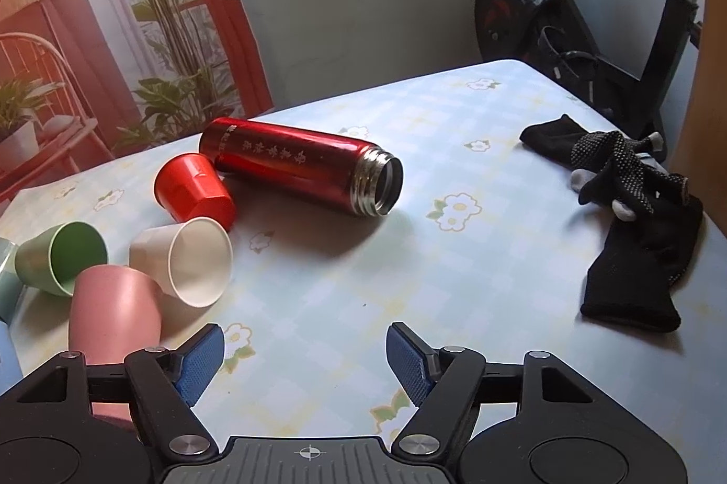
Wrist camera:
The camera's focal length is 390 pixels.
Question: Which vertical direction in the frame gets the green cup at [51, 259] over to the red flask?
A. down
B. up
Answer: B

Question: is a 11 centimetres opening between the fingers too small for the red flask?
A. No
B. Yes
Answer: A

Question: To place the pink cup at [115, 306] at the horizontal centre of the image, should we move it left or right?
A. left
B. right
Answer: B

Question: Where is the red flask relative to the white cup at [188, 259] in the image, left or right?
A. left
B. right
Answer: B

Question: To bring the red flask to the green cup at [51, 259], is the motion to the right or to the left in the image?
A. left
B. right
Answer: A

